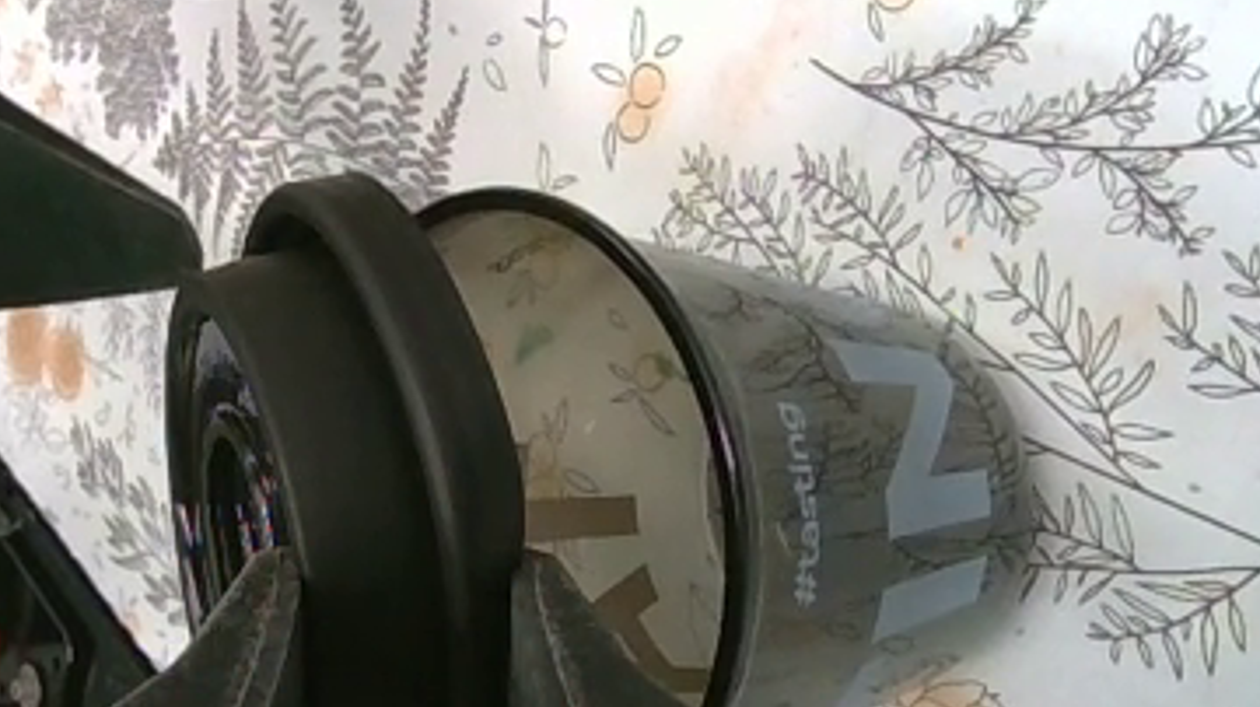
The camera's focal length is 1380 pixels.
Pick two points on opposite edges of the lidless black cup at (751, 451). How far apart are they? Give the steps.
Physical span: about 8.4 cm
Endpoints: (523, 194), (927, 649)
Span in the image = sqrt((927 - 523)^2 + (649 - 194)^2) = 608 px
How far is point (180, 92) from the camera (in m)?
0.438
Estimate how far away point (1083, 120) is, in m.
0.212
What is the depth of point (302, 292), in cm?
15.0
